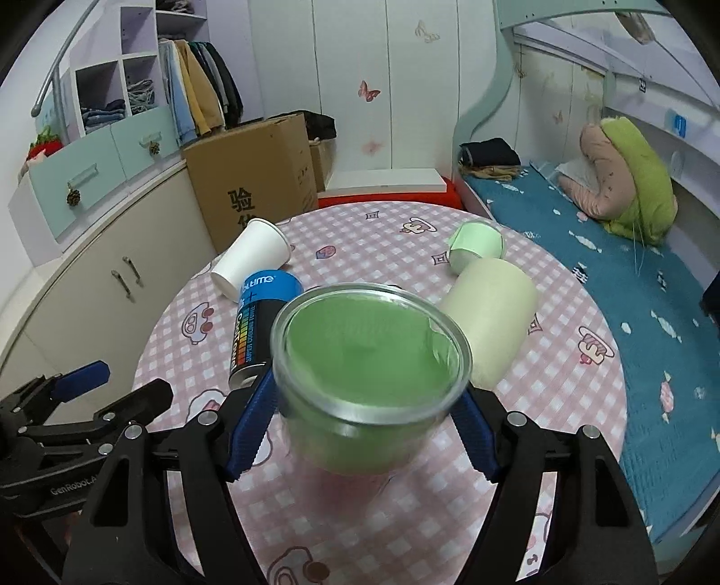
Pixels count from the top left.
Q: Given pixel (239, 317) and pixel (506, 425), return the one farther from the camera. Answer in a sentence.
A: Of pixel (239, 317) and pixel (506, 425), the camera is farther from pixel (239, 317).
Q: Which object, pixel (335, 81) or pixel (544, 240), has more distance to the camera? Answer in a sentence.
A: Between pixel (335, 81) and pixel (544, 240), the greater distance from the camera belongs to pixel (335, 81).
Q: What is the depth value of pixel (488, 146)? Tell me briefly.
A: The scene depth at pixel (488, 146) is 121.9 centimeters.
Q: pixel (403, 504) or pixel (371, 244) nearer to camera
Answer in a sentence.
A: For pixel (403, 504) versus pixel (371, 244), closer to the camera is pixel (403, 504).
Q: Any idea how far pixel (371, 244) is from pixel (488, 146)? Tell me briefly.
A: The distance of pixel (371, 244) from pixel (488, 146) is about 129.5 centimeters.
Q: How far apart, point to point, are pixel (239, 317) and pixel (544, 240)? Tell me briefly.
A: The distance separating pixel (239, 317) and pixel (544, 240) is roughly 101.6 centimeters.
